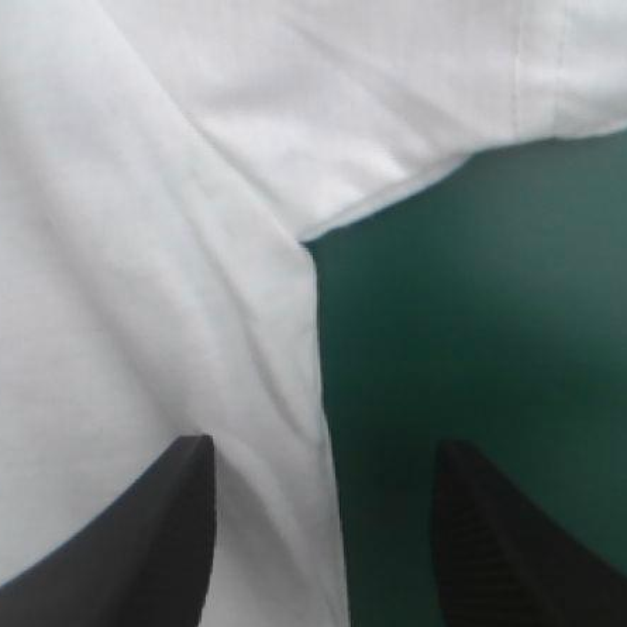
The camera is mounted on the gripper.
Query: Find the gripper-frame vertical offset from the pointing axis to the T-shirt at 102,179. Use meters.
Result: Up 0.051 meters
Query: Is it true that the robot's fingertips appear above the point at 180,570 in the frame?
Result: Yes
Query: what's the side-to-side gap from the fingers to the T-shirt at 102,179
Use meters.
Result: Left 0.038 meters
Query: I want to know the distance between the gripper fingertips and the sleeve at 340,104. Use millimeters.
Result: 67 millimeters
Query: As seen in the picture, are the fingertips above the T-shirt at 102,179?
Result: No
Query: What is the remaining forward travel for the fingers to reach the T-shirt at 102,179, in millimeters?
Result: 17 millimeters
